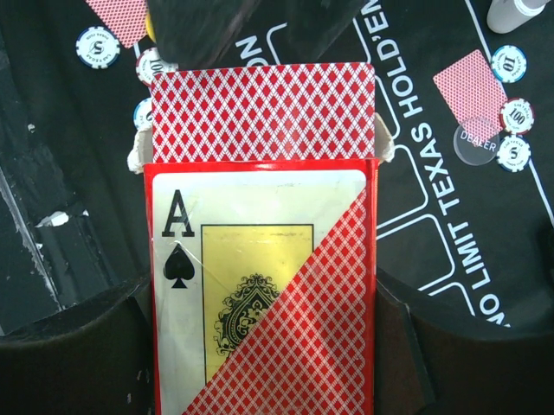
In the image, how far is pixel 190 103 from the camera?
105 millimetres

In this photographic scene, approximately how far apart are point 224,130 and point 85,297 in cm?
31.7

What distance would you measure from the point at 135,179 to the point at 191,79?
0.277 metres

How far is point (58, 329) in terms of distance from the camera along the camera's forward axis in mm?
75

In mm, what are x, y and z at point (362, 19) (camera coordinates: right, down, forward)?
(88, -194, 389)

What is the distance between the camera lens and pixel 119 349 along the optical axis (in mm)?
64

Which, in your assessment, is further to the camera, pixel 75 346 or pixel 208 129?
pixel 208 129

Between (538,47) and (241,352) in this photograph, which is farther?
(538,47)

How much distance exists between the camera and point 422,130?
0.397 m

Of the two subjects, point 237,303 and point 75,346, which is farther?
point 237,303

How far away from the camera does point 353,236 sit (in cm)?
10.1

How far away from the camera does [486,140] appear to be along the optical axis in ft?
1.330

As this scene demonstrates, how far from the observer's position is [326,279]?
10.2 cm

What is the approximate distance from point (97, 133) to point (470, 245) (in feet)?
1.302

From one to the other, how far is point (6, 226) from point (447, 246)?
43.8cm

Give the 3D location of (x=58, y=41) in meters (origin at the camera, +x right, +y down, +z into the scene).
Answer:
(-0.208, -0.157, 0.350)

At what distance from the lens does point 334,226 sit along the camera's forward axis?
0.102 metres

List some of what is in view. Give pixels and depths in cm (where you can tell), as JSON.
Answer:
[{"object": "red card box", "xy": [263, 286], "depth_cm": 10.3}, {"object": "red-backed card", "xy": [263, 113], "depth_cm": 10.4}, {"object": "clear dealer disc", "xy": [473, 143]}]
